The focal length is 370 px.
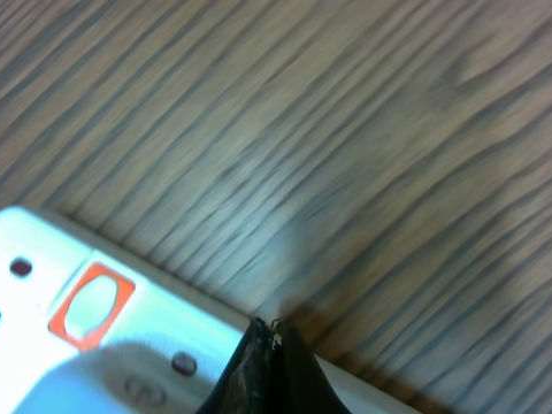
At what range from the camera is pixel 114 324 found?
108 mm

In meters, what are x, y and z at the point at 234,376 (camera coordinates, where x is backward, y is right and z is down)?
(-0.065, -0.007, 0.030)

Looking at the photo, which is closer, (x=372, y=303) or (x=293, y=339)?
(x=293, y=339)

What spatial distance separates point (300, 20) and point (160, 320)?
0.11 metres

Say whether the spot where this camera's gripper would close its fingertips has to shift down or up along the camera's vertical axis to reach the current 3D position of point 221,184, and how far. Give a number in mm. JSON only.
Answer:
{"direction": "up", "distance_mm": 42}

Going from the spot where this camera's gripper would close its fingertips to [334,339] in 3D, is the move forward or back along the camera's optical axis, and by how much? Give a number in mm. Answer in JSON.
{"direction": "forward", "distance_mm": 26}

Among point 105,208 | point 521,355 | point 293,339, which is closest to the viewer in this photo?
point 293,339

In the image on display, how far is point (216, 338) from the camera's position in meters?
0.11

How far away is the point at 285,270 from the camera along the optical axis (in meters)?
0.12

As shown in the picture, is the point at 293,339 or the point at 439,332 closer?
the point at 293,339

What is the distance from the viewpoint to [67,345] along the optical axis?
0.354 ft

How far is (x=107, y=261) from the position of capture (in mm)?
115

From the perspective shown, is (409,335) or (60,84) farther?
(60,84)

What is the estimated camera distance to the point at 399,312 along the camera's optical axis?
4.70 inches

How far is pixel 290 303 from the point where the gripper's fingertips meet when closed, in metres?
0.03

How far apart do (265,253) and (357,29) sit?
0.283 ft

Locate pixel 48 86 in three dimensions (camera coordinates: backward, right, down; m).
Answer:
(-0.143, -0.087, -0.046)

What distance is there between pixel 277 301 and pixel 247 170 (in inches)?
1.80

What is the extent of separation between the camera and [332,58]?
0.434 feet

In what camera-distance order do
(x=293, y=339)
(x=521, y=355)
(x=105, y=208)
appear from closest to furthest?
(x=293, y=339), (x=521, y=355), (x=105, y=208)

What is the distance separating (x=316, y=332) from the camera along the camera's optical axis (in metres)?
0.12

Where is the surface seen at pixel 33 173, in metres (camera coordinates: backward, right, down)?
(-0.139, -0.090, -0.013)

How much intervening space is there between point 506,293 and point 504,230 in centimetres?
2.0

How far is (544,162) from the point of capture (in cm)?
12.0

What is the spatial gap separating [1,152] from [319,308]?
0.13m

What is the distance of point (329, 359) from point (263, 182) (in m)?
0.06

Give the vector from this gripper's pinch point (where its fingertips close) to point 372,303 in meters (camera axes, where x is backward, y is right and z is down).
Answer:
(-0.026, 0.030, -0.003)
